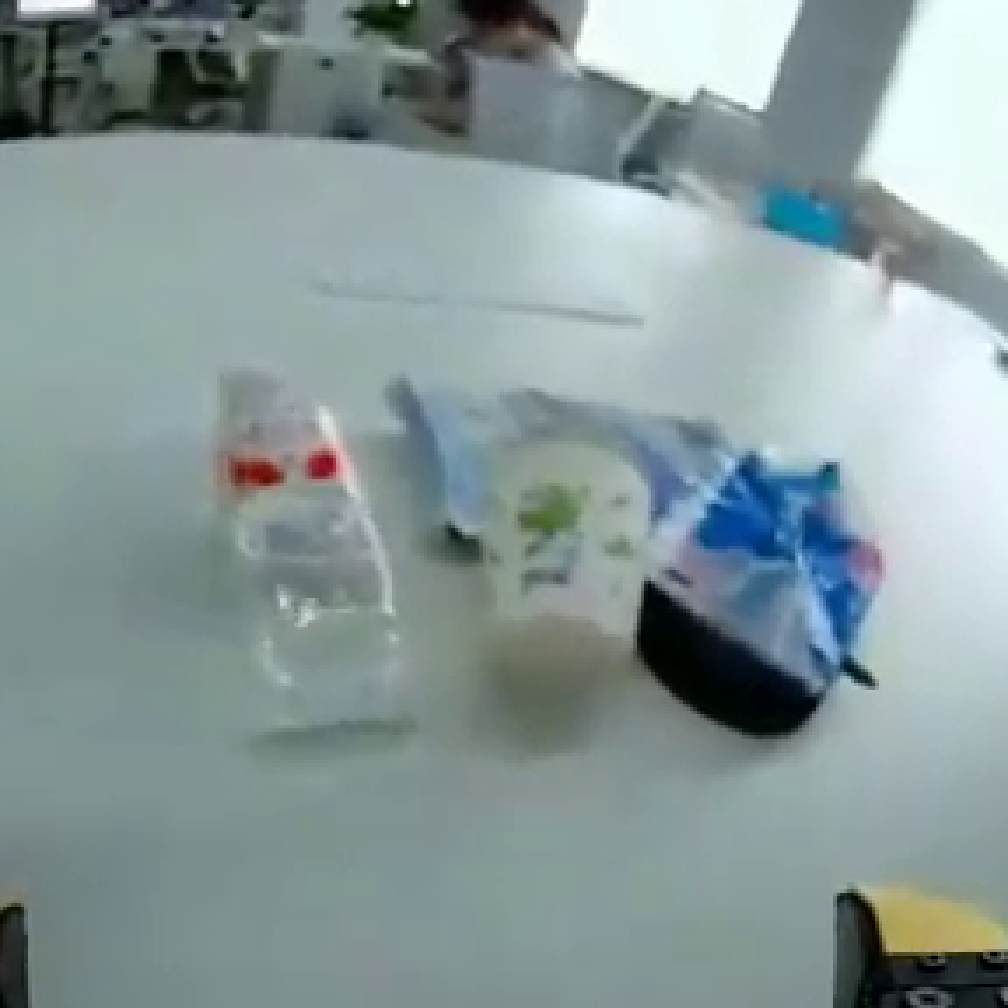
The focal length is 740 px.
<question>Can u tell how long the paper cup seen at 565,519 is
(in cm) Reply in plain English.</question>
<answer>The physical length of the paper cup seen at 565,519 comes to roughly 8.4 cm.</answer>
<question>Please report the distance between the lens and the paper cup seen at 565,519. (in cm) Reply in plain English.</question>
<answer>In this image, the depth of the paper cup seen at 565,519 is roughly 25.9 cm.</answer>
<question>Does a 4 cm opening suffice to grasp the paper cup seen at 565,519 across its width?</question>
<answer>no</answer>
